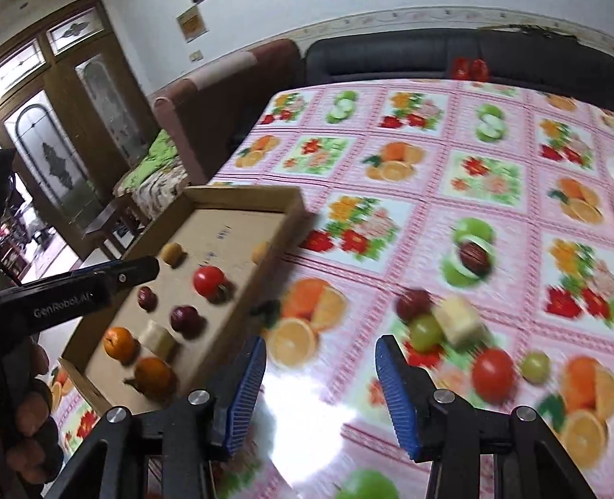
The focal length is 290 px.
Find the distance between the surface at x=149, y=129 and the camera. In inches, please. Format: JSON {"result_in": 111.1}
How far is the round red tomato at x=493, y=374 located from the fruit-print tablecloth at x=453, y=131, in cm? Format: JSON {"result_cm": 34.2}
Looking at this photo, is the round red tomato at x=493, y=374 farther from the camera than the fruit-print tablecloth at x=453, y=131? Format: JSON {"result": false}
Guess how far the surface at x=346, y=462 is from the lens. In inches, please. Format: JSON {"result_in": 5.9}
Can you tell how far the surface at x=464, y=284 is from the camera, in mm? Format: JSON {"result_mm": 217}
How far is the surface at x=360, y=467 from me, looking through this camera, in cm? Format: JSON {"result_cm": 14.5}
